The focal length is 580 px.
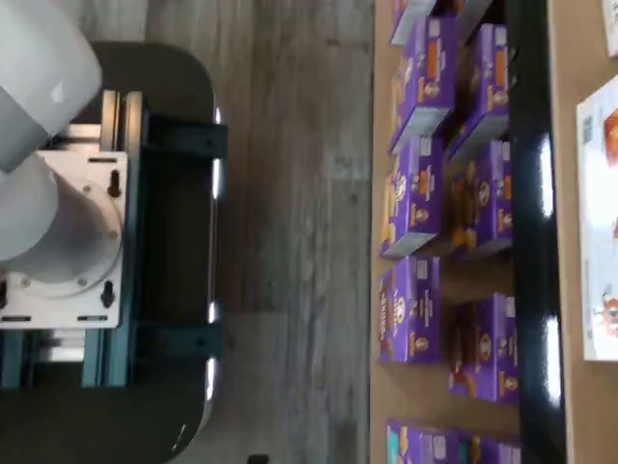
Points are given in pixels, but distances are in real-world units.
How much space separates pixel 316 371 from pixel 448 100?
49.9 centimetres

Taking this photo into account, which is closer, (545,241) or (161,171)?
(545,241)

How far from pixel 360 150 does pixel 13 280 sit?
66.4 centimetres

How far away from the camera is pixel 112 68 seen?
0.74 metres

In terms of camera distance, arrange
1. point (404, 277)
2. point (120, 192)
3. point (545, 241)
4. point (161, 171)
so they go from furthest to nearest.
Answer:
1. point (404, 277)
2. point (161, 171)
3. point (120, 192)
4. point (545, 241)

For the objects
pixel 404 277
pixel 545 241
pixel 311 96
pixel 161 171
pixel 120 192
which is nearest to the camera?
pixel 545 241

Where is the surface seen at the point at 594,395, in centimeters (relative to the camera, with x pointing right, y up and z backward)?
(14.4, -7.9, -30.4)

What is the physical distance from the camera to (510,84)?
402mm

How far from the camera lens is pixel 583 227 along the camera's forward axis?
31.5 centimetres

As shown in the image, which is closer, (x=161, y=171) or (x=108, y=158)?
(x=108, y=158)

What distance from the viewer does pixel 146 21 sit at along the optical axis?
1.11m

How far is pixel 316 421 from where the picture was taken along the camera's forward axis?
992 mm

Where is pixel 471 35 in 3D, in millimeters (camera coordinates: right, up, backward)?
(272, 364, -1031)

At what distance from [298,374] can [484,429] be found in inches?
12.41

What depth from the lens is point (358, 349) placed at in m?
1.02

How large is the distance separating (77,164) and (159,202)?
11.1 centimetres

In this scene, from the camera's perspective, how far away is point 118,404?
0.66m

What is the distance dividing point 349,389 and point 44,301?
0.56 metres

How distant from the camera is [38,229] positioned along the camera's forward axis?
46.7 cm

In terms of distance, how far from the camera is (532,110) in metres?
0.37

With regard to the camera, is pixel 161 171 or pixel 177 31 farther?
pixel 177 31

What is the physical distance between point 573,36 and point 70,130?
0.57m

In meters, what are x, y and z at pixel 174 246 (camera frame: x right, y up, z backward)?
(-0.174, -0.004, -0.707)
